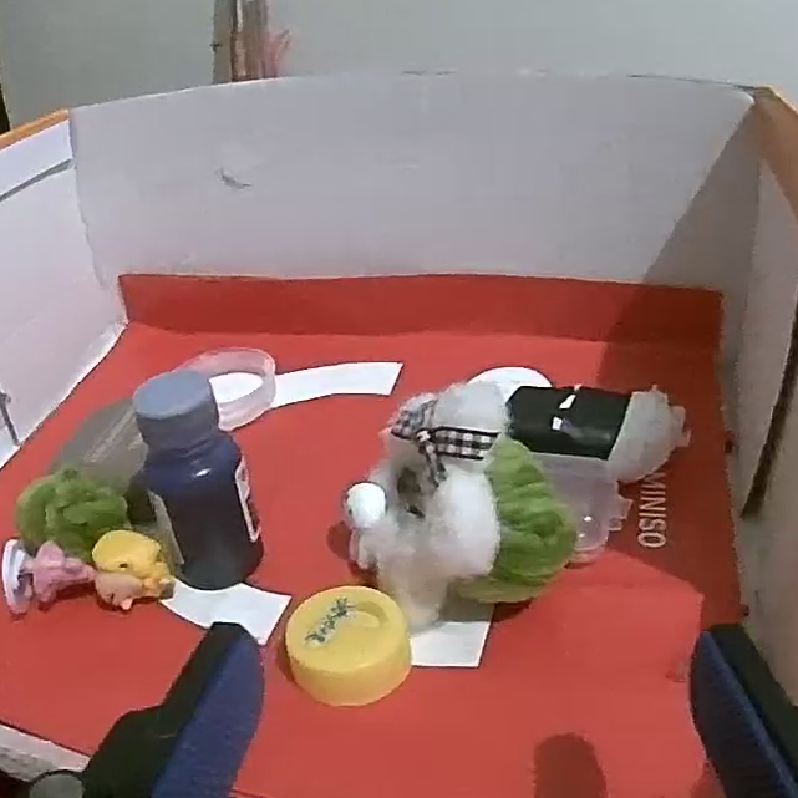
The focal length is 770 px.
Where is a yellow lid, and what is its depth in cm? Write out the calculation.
Pixel: (347, 630)
Edges: (280, 646), (410, 646)
Size in pixels = 410 − 280 = 130 px
Real size ≈ 3.1 cm
Distance = focal length × real size / size in pixels = 770 × 3.1 / 130 = 18.4 cm
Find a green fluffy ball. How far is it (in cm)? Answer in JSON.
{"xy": [74, 506], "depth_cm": 19.7}
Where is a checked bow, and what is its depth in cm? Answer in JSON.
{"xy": [451, 441], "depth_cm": 17.7}
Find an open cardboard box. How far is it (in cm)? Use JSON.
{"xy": [354, 169], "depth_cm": 27.7}
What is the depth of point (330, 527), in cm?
22.5
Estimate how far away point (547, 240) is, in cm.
27.6
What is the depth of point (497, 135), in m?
0.259
